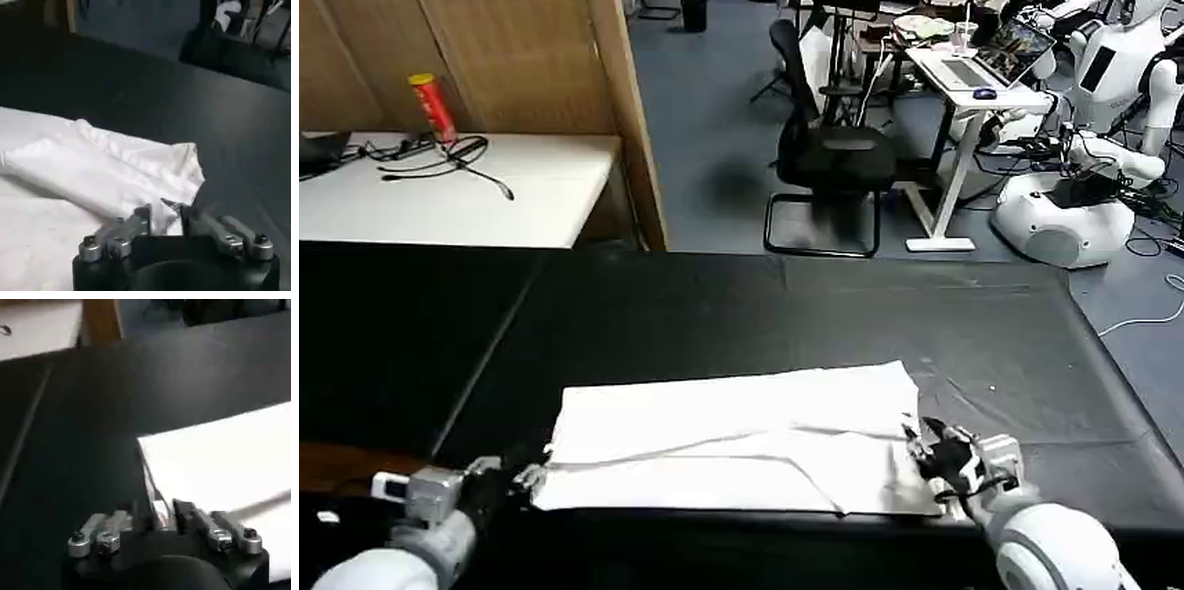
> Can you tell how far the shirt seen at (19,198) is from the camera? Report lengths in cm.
25.5 cm
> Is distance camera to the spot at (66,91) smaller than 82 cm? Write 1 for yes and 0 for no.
1
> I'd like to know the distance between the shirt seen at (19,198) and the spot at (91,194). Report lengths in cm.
7.2 cm
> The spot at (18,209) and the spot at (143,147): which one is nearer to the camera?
The spot at (18,209)
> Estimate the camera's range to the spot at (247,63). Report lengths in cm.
157.6 cm
